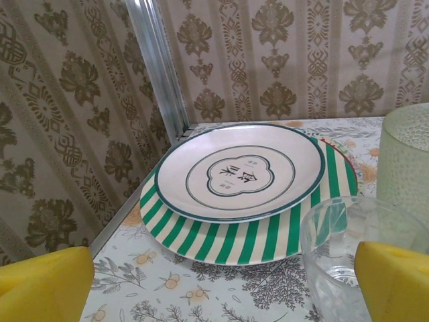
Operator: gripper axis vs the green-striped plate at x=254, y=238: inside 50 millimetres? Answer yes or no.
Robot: No.
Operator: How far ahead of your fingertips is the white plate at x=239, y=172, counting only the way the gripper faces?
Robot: Roughly 219 millimetres.
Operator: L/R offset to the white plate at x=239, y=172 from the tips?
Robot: Right by 26 millimetres.
